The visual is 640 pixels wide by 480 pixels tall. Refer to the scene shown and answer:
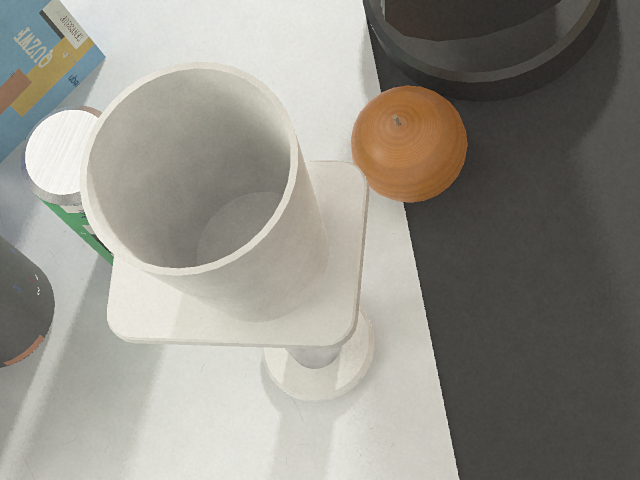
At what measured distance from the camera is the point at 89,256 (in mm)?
1089

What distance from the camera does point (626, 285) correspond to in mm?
1013

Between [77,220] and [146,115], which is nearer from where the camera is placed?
[146,115]

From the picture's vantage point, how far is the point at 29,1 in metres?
1.036

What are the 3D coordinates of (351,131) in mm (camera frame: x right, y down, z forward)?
(17, -60, 1076)

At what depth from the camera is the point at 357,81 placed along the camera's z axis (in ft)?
3.559

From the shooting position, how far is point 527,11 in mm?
992

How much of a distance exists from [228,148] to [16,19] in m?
0.238

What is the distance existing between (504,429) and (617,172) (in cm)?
15.1

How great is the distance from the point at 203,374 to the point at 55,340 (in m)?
0.090

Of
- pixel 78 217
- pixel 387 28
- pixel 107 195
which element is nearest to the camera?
pixel 107 195

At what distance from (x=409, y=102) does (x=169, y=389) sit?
0.668 ft

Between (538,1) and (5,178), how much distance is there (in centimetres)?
33.2

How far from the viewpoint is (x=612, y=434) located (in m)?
0.990

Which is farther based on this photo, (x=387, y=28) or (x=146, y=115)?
(x=387, y=28)

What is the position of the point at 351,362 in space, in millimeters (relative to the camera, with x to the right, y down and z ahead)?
(17, 65, 1025)

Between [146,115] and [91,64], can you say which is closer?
[146,115]

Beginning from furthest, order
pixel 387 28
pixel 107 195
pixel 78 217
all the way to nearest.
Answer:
pixel 387 28, pixel 78 217, pixel 107 195

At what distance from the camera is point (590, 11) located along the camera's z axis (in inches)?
40.62

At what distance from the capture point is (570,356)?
1.008 meters

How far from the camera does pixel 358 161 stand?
102.3 centimetres

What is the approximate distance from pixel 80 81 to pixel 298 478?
0.273 metres

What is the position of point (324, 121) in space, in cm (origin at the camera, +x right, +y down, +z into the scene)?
(0.3, -6.6, 108.2)
